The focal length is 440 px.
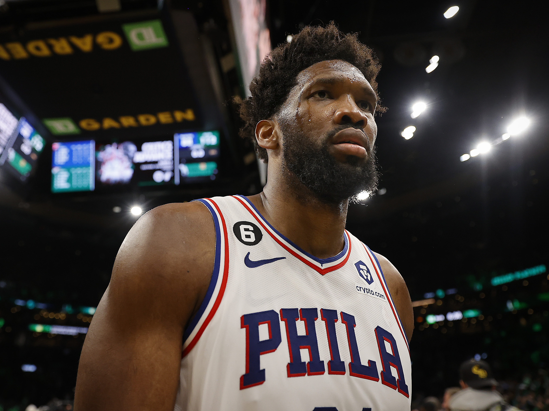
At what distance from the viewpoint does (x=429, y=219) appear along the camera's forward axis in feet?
67.9

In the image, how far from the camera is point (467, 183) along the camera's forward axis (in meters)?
17.7

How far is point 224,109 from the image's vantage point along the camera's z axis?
252 inches

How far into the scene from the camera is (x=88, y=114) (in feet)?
22.0

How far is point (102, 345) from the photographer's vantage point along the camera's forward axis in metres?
1.11

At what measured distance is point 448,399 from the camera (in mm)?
7807

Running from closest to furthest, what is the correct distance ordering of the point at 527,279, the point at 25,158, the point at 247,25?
1. the point at 247,25
2. the point at 25,158
3. the point at 527,279

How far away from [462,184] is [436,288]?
10.2 meters

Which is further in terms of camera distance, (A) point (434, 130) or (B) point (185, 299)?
(A) point (434, 130)

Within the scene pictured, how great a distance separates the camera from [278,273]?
1423 mm

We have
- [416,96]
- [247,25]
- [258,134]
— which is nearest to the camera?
[258,134]

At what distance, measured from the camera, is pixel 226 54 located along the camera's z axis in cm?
515

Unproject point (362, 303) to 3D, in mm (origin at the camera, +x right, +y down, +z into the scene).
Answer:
(302, 341, 1553)

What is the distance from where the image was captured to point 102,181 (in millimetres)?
5357

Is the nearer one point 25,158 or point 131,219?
point 25,158

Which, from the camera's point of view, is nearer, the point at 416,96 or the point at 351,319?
the point at 351,319

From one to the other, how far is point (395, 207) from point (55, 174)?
1688 cm

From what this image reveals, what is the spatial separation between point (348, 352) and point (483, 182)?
1832 cm

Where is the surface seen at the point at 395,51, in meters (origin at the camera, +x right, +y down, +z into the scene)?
(1.88, -2.41, 7.12)

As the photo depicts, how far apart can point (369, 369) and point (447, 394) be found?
813 centimetres

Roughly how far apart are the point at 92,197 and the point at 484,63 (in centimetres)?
751

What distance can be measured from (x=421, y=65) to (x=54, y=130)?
6016 mm

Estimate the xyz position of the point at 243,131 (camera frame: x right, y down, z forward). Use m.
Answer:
(-0.16, -0.38, 2.26)
